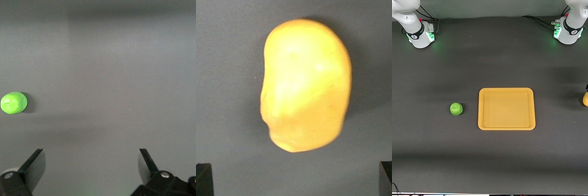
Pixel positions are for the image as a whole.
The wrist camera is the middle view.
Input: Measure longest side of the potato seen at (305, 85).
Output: About 8.8 centimeters.
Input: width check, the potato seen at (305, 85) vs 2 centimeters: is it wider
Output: Yes.
